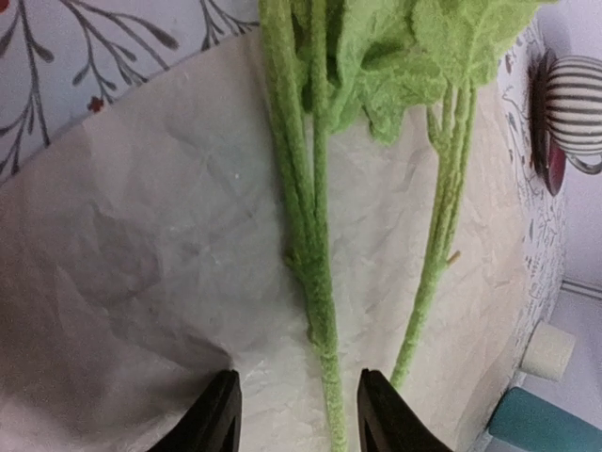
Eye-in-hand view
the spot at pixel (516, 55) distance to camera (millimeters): 202
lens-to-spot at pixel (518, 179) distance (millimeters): 227
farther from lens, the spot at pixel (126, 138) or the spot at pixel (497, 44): spot at pixel (497, 44)
